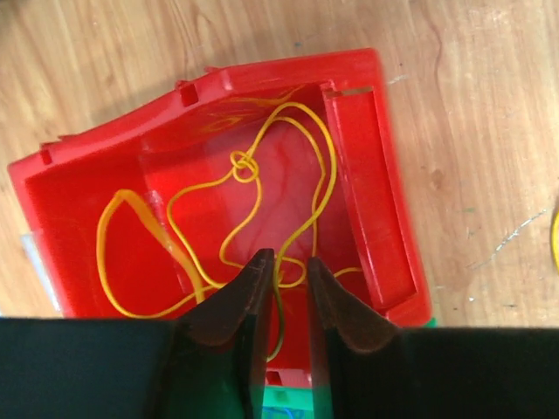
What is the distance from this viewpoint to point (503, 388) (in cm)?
3.0

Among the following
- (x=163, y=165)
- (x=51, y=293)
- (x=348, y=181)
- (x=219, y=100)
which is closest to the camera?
(x=219, y=100)

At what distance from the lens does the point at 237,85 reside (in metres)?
0.126

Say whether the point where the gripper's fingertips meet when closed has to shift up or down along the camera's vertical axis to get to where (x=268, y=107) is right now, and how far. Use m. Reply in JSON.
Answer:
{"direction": "up", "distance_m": 0.066}

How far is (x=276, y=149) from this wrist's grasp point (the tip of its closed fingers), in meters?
0.079

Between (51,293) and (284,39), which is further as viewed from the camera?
(51,293)

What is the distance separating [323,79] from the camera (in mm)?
139

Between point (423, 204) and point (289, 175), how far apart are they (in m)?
0.072

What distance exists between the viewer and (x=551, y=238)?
0.536ft

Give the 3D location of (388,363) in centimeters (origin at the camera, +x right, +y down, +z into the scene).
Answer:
(1.3, 1.9, 4.6)

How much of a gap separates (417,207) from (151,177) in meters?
0.167

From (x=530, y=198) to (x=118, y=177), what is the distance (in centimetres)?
22.1

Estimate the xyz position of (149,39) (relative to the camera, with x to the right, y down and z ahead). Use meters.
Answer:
(-0.077, -0.101, 0.227)

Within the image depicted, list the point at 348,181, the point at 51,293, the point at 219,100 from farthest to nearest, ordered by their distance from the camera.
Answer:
1. the point at 51,293
2. the point at 348,181
3. the point at 219,100

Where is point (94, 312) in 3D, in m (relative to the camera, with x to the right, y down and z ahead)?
(-0.101, 0.056, 0.208)

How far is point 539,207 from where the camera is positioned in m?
0.163

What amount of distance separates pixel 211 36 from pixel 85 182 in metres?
0.108

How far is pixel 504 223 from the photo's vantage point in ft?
0.559

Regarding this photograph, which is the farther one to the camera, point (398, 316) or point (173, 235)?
point (173, 235)

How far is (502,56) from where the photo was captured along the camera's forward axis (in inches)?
6.06

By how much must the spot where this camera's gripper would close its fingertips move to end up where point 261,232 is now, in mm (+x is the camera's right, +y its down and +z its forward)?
(-14, -6, 77)

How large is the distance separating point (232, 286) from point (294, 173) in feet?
0.367

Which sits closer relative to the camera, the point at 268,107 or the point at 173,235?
the point at 268,107

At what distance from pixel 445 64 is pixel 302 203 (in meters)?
0.097

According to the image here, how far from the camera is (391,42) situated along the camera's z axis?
0.171 metres

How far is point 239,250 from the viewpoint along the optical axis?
9.31 inches

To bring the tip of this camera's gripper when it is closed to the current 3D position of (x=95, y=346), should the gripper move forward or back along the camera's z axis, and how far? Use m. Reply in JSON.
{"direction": "back", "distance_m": 0.114}
